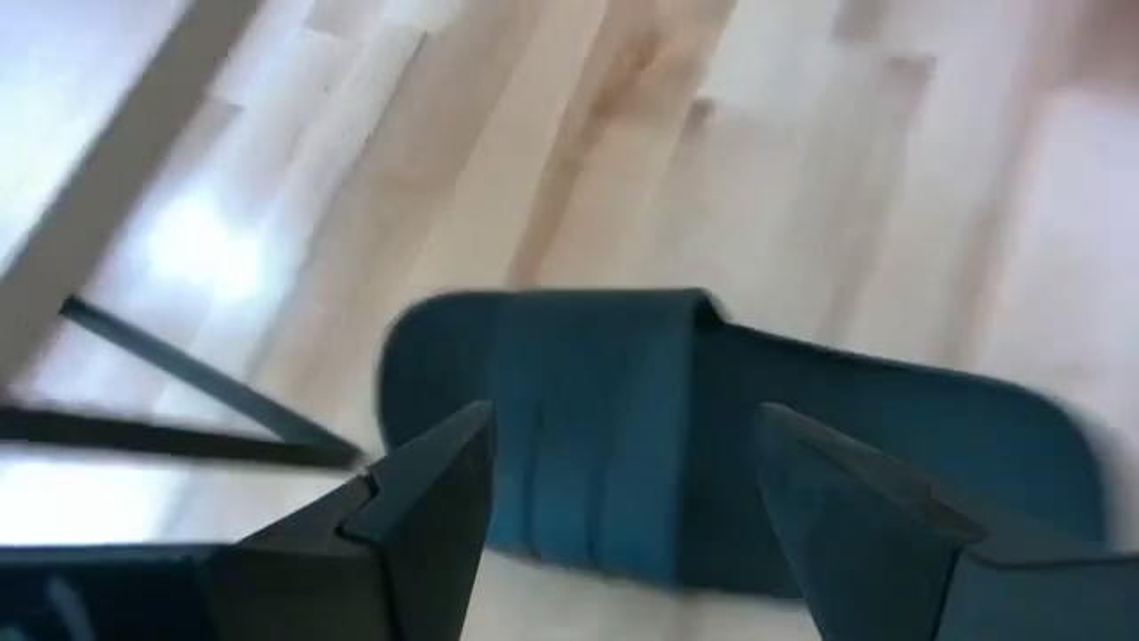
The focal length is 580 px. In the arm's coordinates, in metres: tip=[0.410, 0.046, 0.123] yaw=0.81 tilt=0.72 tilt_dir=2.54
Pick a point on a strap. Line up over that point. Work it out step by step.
Strap: pixel (597, 437)
Where the gripper would land: (643, 476)
Offset right in the picture: about -0.015 m
Offset up in the picture: about 0.013 m
Picture right, in the arm's axes = (cos(yaw), sin(yaw)) = (cos(0.81), sin(0.81)) = (0.689, 0.724)
Picture up, in the arm's axes = (-sin(yaw), cos(yaw)) = (-0.724, 0.689)
Move = offset right * picture right + offset up * picture up = -0.015 * (0.689, 0.724) + 0.013 * (-0.724, 0.689) = (-0.020, -0.002) m
Target = tip + move = (0.410, 0.046) + (-0.020, -0.002) = (0.390, 0.044) m
Distance to move = sqrt((-0.020)^2 + (-0.002)^2) = 0.02010 m
Lined up to begin with (within 0.02 m)? 0.02010 >= 0.02, so no
